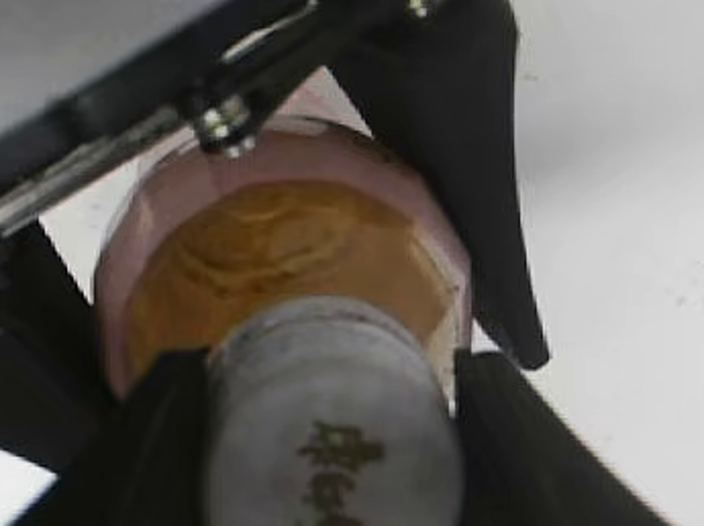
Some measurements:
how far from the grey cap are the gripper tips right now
1.9 cm
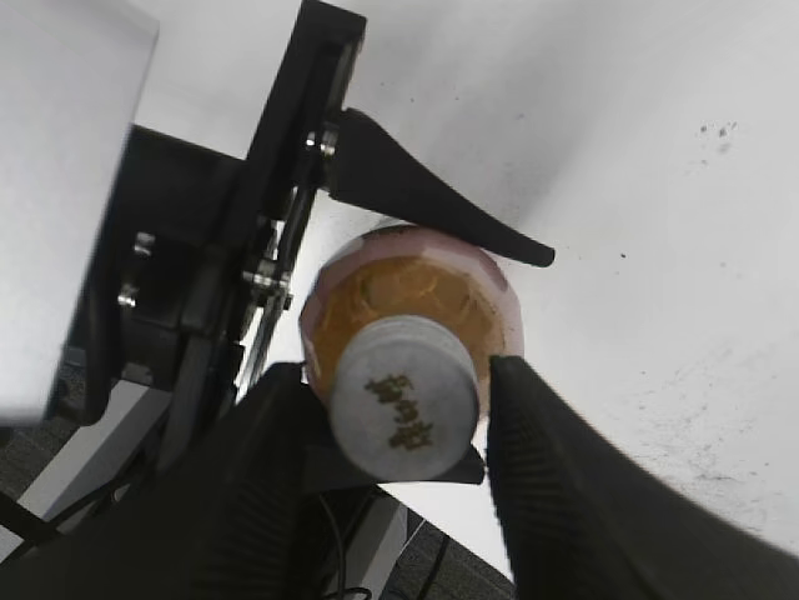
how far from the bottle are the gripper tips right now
3.0 cm
